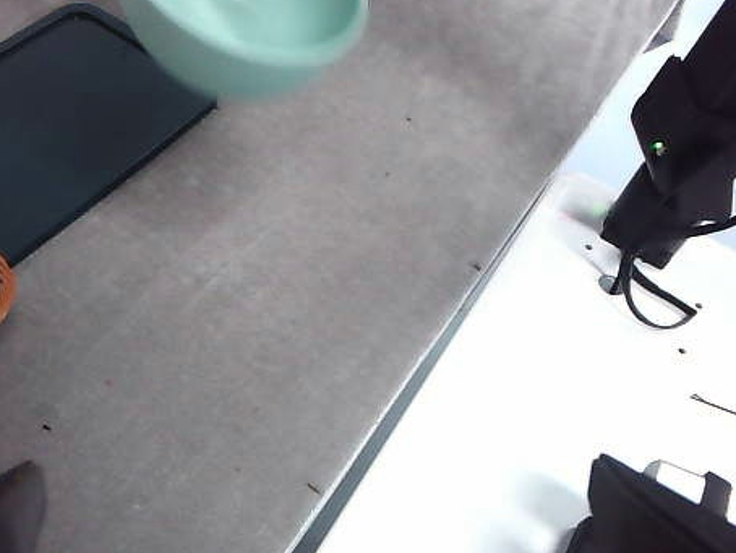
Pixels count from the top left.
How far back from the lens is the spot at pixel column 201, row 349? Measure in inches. 18.2 inches
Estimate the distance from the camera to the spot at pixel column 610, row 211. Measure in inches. 23.4 inches
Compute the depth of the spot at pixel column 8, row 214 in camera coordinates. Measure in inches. 19.2 inches
